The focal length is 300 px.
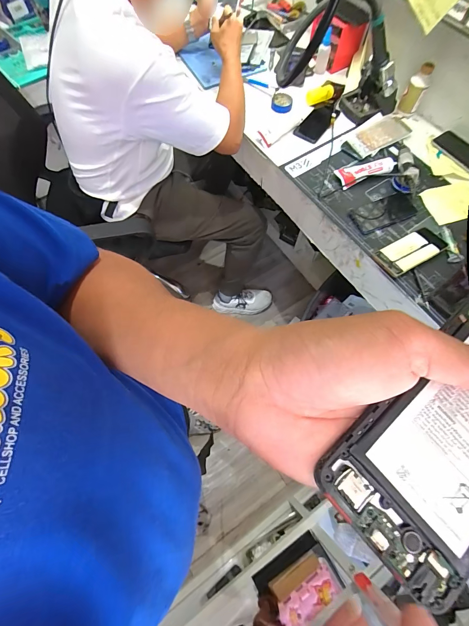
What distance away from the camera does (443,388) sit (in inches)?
5.66

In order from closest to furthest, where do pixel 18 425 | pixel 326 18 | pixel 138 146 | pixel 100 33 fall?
pixel 18 425 < pixel 326 18 < pixel 100 33 < pixel 138 146

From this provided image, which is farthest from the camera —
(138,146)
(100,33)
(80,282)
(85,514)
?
(138,146)

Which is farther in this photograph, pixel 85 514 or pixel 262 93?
pixel 262 93

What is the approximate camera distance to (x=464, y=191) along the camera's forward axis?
0.737 m

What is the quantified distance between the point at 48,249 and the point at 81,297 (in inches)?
1.79

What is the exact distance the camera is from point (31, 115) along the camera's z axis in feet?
3.012

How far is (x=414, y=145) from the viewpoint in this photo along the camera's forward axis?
792mm

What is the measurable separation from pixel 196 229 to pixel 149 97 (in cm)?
40.4

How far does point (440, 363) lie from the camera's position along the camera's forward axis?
5.09 inches

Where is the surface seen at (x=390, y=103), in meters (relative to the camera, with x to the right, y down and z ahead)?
(0.424, -0.566, 0.803)

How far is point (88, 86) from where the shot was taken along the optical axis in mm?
630

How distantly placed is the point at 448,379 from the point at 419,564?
0.078 meters

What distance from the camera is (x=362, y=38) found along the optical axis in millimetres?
809

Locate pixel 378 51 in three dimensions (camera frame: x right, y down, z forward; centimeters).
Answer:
(34.2, -62.0, 70.3)

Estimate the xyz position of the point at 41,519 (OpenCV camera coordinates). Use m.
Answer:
(-0.091, 0.097, 0.139)

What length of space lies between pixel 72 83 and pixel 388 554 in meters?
0.894

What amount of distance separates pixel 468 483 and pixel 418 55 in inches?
38.61

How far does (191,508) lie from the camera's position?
0.930 feet

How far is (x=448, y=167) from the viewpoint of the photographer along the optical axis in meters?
0.760

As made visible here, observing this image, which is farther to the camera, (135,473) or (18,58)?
(18,58)

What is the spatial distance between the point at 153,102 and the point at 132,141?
0.137 meters
